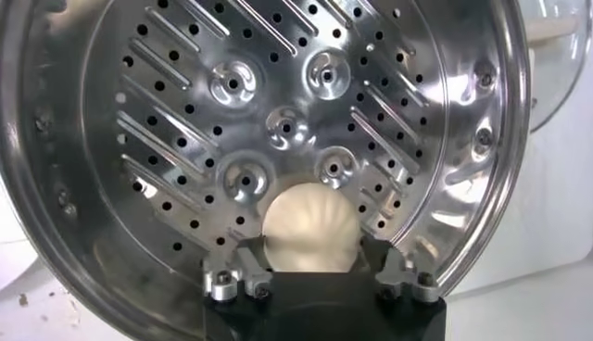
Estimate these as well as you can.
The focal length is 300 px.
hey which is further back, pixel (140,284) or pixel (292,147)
Pixel (292,147)
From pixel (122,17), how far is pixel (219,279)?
177 millimetres
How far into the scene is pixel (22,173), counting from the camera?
147 millimetres
